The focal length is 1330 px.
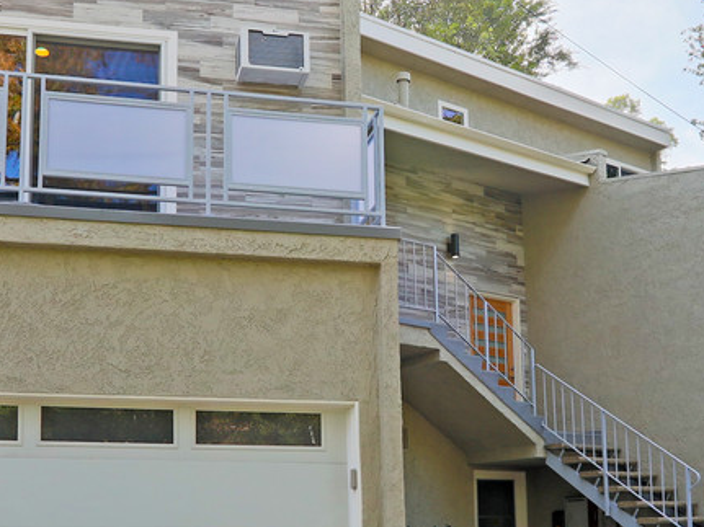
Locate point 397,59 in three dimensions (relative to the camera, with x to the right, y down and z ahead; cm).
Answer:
(59, -261, 1699)

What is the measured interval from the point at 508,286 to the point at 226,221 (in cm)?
778

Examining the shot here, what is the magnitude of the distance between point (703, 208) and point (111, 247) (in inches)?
331

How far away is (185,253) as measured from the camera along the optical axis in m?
10.4

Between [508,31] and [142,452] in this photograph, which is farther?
[508,31]

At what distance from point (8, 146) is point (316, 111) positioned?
9.11 ft

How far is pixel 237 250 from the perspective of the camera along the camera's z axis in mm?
10439

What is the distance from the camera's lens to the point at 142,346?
10.3 m

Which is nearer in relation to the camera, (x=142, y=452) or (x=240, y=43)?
(x=142, y=452)

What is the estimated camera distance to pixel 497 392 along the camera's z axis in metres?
14.3

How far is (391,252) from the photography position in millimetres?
10895

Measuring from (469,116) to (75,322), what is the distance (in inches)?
352

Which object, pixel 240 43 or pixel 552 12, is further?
pixel 552 12

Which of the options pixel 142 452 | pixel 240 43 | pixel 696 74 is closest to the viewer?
pixel 142 452

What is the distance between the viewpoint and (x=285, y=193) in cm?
1066

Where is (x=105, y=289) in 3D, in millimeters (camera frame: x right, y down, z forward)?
(-1827, 190, 10306)

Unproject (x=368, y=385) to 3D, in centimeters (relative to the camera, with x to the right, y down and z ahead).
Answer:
(14, 97, 1075)

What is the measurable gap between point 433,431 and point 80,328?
6230 millimetres

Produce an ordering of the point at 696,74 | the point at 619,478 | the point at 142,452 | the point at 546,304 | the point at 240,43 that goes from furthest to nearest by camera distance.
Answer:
the point at 696,74 > the point at 546,304 > the point at 619,478 > the point at 240,43 > the point at 142,452

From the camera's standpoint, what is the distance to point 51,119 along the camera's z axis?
10.1 meters

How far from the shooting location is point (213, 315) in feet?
34.4

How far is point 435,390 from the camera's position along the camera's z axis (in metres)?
14.6

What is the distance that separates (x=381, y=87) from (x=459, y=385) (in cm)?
442
